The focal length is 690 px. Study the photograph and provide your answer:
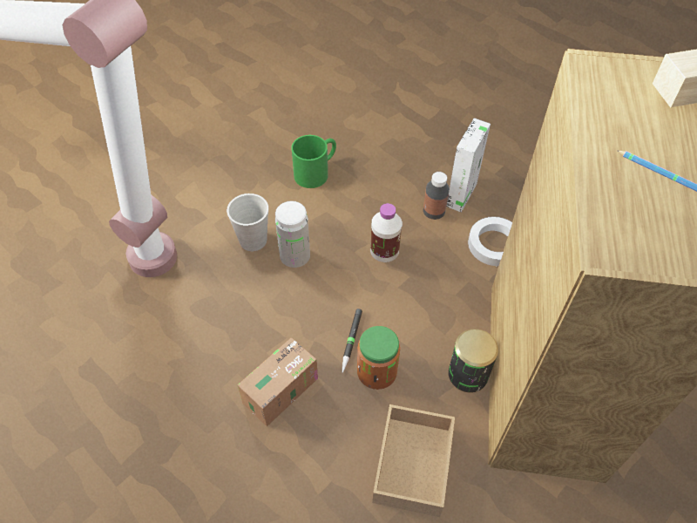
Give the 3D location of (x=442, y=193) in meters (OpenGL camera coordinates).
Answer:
(0.194, 0.142, -1.435)

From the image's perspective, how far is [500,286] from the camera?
1275 mm

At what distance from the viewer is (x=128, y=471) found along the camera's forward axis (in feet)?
3.85

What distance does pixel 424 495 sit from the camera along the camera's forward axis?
3.765 ft

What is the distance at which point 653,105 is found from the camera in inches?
34.01

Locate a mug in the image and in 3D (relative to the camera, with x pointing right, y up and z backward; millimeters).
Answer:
(314,167), at (-73, 203, -1498)

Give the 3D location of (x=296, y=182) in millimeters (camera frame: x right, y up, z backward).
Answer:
(-117, 178, -1557)

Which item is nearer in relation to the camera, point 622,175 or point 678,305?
point 678,305

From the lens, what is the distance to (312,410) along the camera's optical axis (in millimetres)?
1239

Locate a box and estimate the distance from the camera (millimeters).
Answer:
(278, 381), 1187 millimeters

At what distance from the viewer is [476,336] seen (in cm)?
120.3

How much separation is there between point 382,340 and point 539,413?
0.31 meters

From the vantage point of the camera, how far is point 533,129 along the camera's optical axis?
166.4 cm

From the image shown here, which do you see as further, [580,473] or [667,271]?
[580,473]

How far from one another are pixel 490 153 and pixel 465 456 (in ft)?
2.42

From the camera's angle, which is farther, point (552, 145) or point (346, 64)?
point (346, 64)

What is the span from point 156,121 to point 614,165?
118.7 cm

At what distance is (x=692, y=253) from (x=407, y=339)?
26.15 inches

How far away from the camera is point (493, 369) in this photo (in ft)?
4.08

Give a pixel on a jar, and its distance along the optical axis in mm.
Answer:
[378,357], 1173 mm
